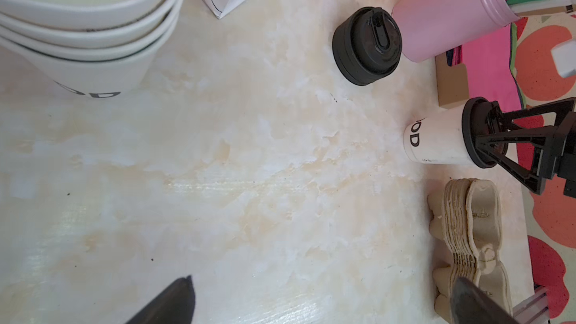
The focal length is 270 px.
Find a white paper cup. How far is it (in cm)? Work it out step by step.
Pixel: (434, 141)
Endpoints: (432, 115), (440, 163)
Apparent span = √((440 - 432)² + (163 - 115)²) = 49 px
True span ≈ 6.6 cm
Distance from the camera = focal length × true span / apparent span = 270 × 6.6 / 49 = 36.4 cm
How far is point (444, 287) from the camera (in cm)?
39.8
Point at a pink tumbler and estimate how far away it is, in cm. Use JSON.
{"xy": [458, 7], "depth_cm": 36.2}
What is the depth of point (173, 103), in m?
0.243
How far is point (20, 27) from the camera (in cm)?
9.1
